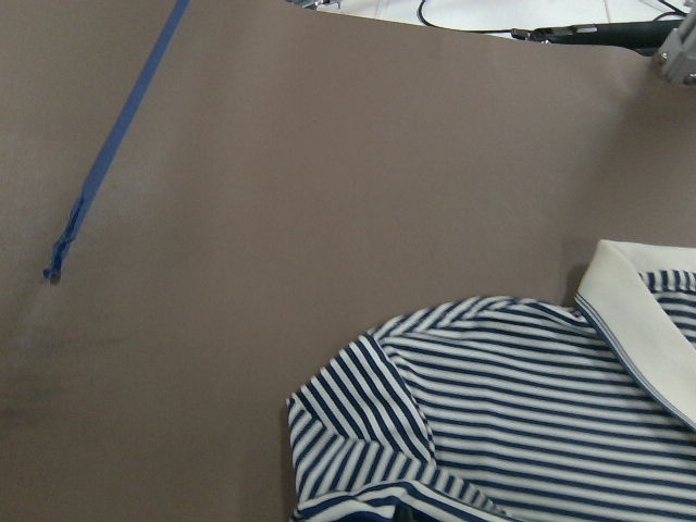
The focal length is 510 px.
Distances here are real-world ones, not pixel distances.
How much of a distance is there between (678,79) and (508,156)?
15.6cm

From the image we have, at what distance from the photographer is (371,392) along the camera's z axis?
0.746 ft

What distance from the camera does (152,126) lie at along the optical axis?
0.320 metres

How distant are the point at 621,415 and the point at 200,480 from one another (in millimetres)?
184

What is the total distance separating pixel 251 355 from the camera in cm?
24.0

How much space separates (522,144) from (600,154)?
0.049 meters

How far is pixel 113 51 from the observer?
359 mm

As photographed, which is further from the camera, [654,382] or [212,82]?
[212,82]

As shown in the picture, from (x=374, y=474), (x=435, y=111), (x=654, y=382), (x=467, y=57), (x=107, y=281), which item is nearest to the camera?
(x=374, y=474)

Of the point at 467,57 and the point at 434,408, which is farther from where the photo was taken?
the point at 467,57

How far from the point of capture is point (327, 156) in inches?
12.27

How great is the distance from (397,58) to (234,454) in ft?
0.943

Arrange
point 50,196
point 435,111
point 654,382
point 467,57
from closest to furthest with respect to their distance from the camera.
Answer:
point 654,382 → point 50,196 → point 435,111 → point 467,57

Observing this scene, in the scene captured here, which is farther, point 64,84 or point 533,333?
point 64,84

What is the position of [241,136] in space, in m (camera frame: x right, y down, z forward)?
(-0.067, -0.080, 0.318)

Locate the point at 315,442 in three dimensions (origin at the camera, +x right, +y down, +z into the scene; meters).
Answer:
(-0.014, 0.076, 0.217)

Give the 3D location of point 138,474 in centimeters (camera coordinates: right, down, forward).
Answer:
(-8.7, 8.7, 20.9)

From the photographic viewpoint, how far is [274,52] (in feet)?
1.195

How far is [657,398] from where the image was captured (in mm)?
228

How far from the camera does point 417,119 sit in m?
0.333

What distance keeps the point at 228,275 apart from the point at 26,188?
13.4 centimetres

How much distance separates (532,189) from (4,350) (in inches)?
11.48

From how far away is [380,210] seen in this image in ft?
0.952
